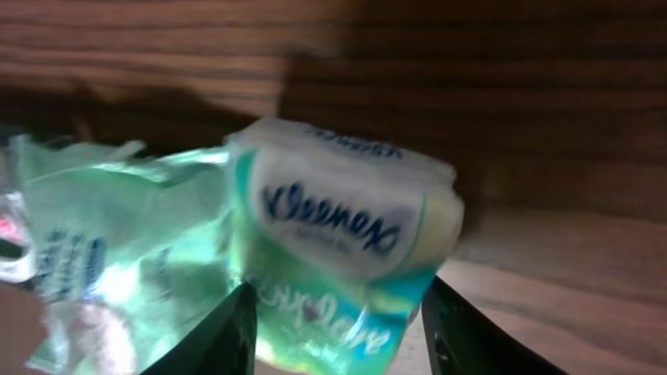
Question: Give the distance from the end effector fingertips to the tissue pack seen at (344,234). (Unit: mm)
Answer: 31 mm

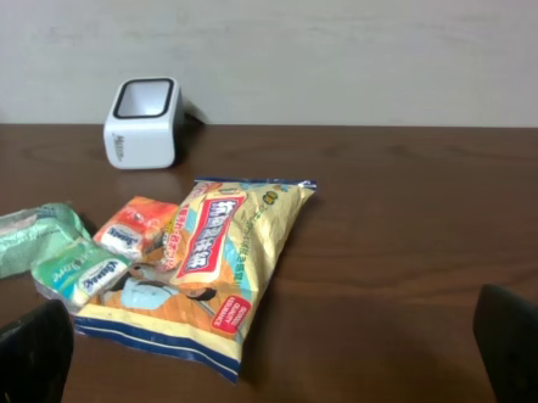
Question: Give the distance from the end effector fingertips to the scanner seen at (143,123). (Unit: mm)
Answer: 434 mm

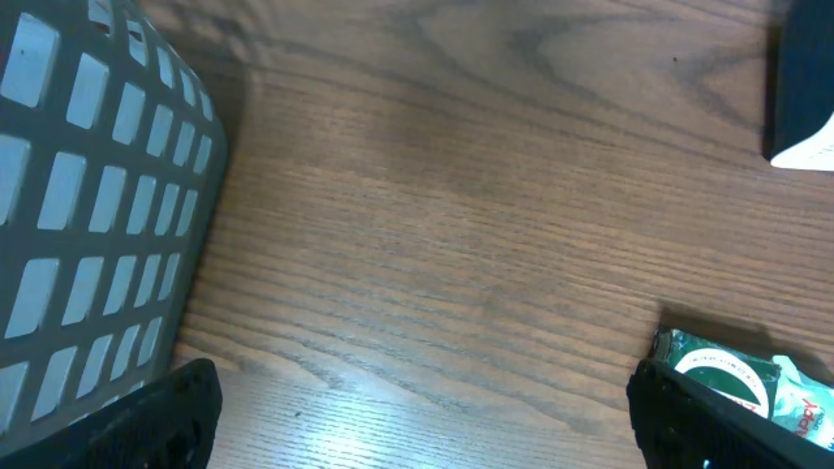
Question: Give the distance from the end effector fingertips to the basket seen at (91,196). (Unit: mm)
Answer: 143 mm

